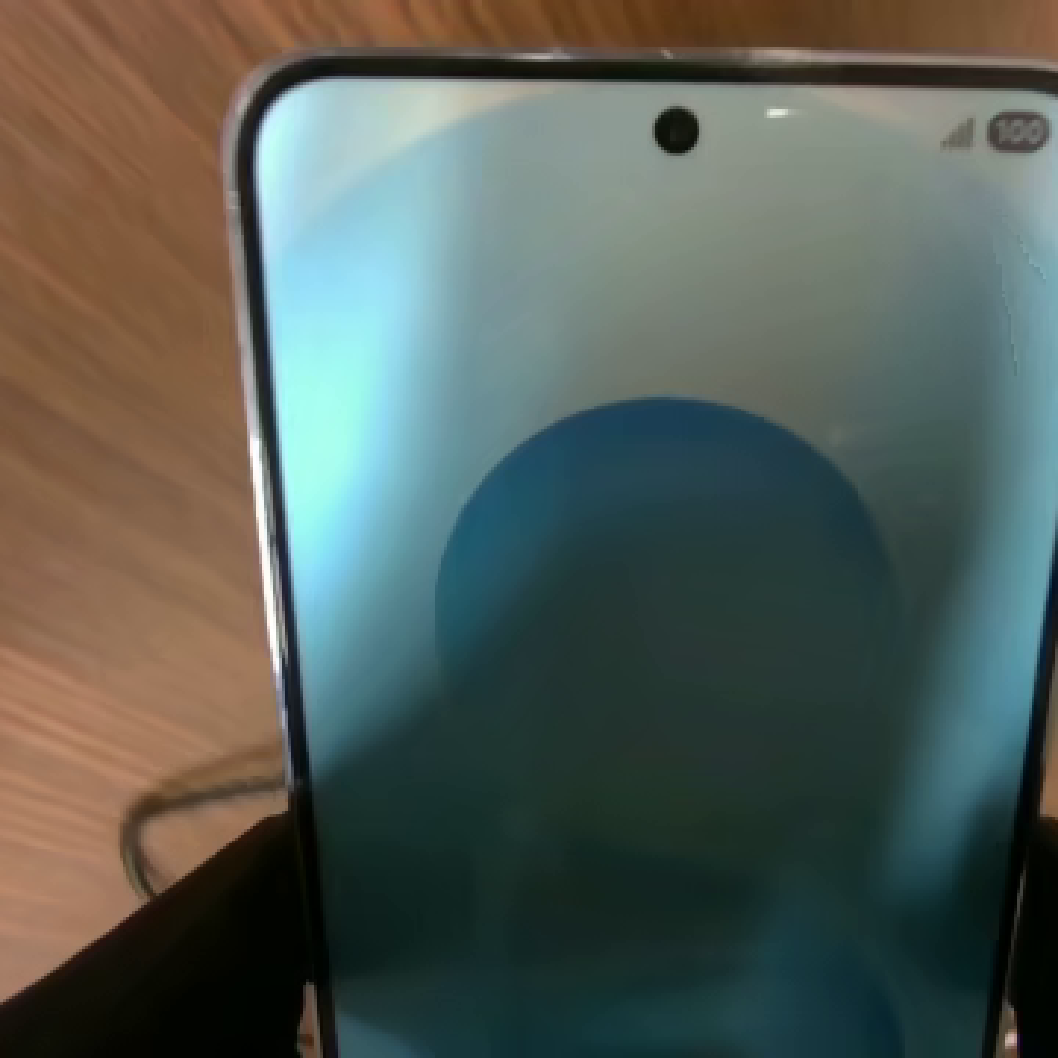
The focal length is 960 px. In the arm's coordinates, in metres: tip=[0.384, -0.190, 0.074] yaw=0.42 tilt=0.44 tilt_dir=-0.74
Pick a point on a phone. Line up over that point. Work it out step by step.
Phone: pixel (680, 298)
Where the gripper would land: (662, 868)
Gap right in the image: about 0.005 m
Gap up in the image: about 0.053 m
Image right, in the arm's axes = (cos(yaw), sin(yaw)) = (cos(0.42), sin(0.42)) = (0.913, 0.408)
Image up, in the arm's axes = (-sin(yaw), cos(yaw)) = (-0.408, 0.913)
Move = gap right * image right + gap up * image up = 0.005 * (0.913, 0.408) + 0.053 * (-0.408, 0.913) = (-0.017, 0.050) m
Goal = tip + move = (0.384, -0.190) + (-0.017, 0.050) = (0.367, -0.140) m
Distance to move = sqrt((-0.017)^2 + 0.050^2) = 0.053 m
Lined up before the move (within 0.02 m)? 0.053 >= 0.02, so no
